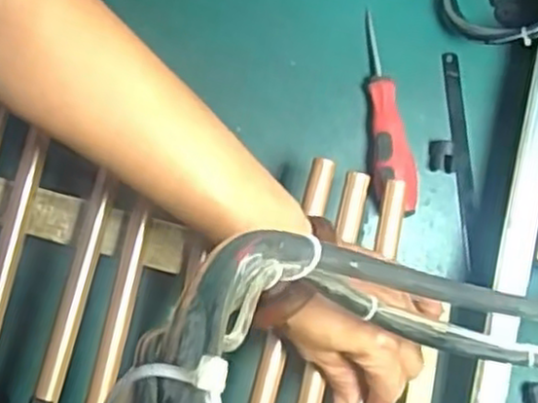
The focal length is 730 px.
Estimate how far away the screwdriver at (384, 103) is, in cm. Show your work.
Opposite edges: (366, 12), (410, 214)
True span across the line of sight ≈ 15.9 cm
Apparent span = √((410 - 366)² + (214 - 12)²) = 207 px
Distance from the camera = focal length × true span / apparent span = 730 × 15.9 / 207 = 56.1 cm
